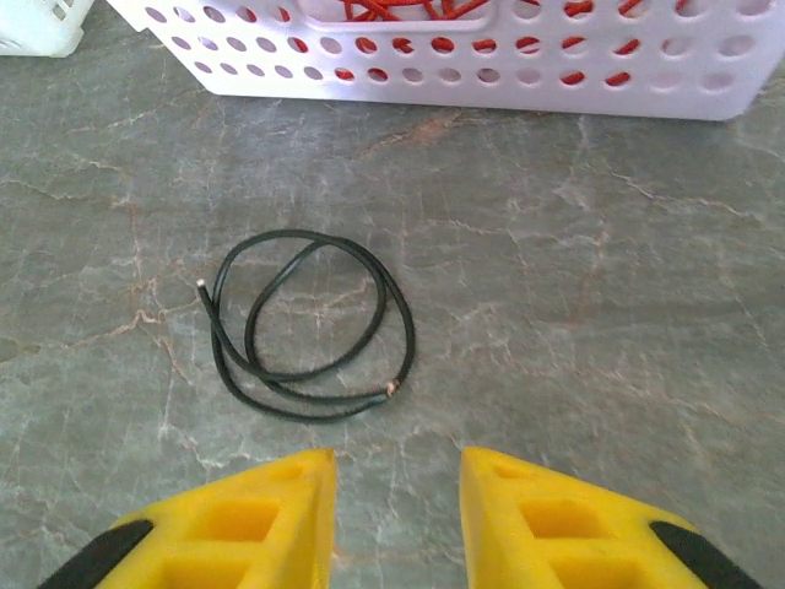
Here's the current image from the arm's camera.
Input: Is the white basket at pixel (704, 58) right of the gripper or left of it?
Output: Hmm, right.
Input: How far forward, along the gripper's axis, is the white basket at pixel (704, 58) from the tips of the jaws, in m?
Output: 0.092 m in the pointing direction.
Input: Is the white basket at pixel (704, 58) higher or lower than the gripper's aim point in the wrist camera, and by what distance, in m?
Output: Just 0.073 m up.
